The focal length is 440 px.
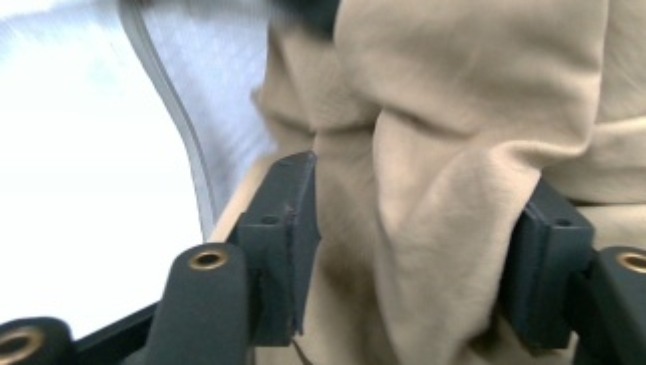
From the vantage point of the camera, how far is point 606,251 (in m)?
0.067

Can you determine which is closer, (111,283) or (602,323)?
(602,323)

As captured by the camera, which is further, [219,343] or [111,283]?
[111,283]

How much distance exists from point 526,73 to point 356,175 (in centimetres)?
5.0

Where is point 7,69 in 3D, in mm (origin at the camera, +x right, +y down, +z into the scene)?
(-152, -55, 222)

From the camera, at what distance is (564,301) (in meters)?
0.073

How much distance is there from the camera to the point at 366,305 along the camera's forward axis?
112 mm

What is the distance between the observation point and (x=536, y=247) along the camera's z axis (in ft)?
0.238

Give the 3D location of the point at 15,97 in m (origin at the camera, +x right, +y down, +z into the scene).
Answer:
(-0.144, -0.040, 0.215)

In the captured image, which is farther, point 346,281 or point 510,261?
point 346,281

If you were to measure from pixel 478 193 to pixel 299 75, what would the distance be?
0.203ft

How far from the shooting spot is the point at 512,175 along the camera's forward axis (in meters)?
0.079

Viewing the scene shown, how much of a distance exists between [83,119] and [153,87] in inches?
1.37

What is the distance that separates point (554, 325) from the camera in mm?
75

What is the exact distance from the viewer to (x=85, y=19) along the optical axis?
0.237 metres

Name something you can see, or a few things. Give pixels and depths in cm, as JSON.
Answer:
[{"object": "garment", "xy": [494, 83], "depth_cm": 10.0}]

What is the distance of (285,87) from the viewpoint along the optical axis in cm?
14.0

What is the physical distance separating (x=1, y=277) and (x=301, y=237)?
0.518 feet
